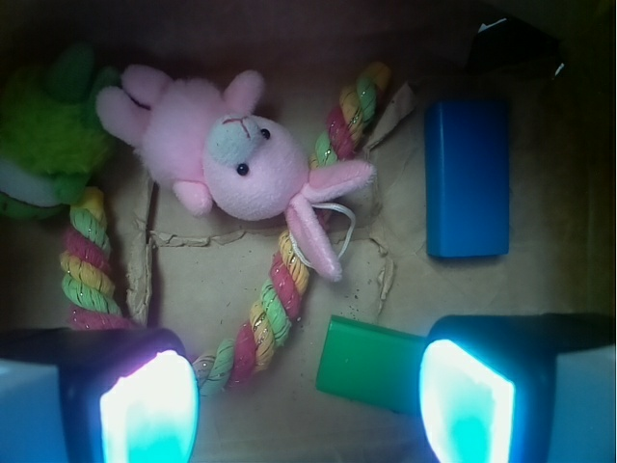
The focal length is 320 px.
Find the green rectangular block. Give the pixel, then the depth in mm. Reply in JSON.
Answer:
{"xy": [371, 365], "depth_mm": 139}

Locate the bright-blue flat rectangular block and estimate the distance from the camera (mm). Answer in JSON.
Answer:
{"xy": [468, 177], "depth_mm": 135}

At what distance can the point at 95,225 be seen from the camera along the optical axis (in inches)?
5.72

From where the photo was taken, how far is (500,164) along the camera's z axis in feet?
0.440

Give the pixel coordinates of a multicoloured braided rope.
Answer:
[290, 280]

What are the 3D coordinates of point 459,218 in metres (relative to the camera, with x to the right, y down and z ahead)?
(0.072, -0.007, 0.135)

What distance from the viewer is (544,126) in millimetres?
141

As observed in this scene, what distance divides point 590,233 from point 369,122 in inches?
4.62

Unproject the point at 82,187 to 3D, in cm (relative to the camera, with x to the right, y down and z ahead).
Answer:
(-9.7, -2.2, 14.1)

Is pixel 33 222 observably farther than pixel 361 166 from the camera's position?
Yes

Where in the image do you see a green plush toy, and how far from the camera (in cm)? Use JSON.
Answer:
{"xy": [48, 126], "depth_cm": 12.0}

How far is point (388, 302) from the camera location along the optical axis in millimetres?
153

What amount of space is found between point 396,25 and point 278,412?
0.191 m

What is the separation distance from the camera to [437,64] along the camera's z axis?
145 millimetres

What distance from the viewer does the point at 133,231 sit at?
157 mm

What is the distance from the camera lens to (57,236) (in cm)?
16.0

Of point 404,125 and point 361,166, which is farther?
point 404,125

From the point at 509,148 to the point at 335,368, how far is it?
13.0 centimetres

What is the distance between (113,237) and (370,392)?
0.469 ft

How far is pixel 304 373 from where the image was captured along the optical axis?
0.154m

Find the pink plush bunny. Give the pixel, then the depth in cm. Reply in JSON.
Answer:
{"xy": [236, 159], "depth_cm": 11.6}
